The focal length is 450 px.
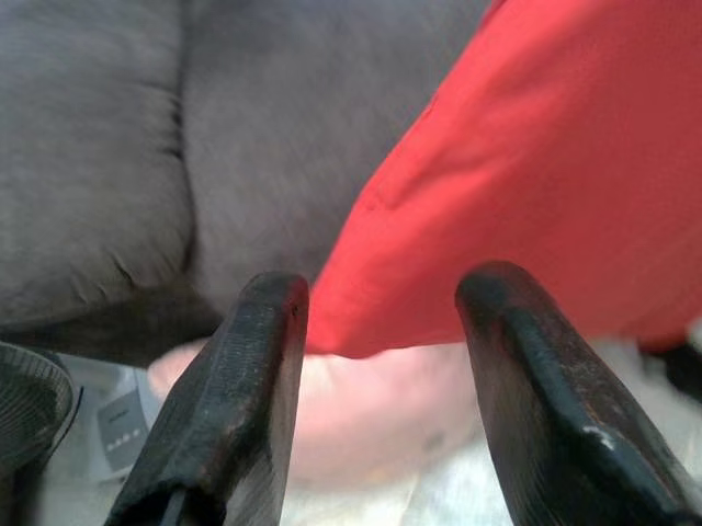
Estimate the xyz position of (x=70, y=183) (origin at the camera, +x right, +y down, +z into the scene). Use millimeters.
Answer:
(-228, -63, 353)

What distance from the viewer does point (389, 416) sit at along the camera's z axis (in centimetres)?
46.6

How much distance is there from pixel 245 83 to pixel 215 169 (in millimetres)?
93

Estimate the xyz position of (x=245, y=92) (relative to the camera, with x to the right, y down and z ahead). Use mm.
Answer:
(-108, -165, 433)

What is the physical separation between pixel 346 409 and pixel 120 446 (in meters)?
0.586

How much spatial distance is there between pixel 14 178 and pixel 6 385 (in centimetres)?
30.2

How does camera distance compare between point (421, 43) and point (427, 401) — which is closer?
point (421, 43)

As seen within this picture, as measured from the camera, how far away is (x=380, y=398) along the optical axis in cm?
45.3

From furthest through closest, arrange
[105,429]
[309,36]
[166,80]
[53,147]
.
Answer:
1. [105,429]
2. [166,80]
3. [309,36]
4. [53,147]

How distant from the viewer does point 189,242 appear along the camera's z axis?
409 millimetres

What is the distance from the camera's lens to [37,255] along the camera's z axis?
1.089 ft

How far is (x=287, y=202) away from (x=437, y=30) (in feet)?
0.628

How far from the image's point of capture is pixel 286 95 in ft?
1.339

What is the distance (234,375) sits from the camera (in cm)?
6.1

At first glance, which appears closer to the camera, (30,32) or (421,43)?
(421,43)

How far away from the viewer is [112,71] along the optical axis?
447 mm

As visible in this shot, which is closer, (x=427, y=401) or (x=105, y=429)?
(x=427, y=401)

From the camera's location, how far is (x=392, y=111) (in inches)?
14.66

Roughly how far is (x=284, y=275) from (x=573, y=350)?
0.181ft

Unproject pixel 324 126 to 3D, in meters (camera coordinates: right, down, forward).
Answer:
(-0.028, -0.118, 0.387)

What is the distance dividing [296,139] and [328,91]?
5.1 centimetres

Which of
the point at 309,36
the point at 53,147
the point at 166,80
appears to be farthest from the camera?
the point at 166,80

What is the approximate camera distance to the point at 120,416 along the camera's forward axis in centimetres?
82.9
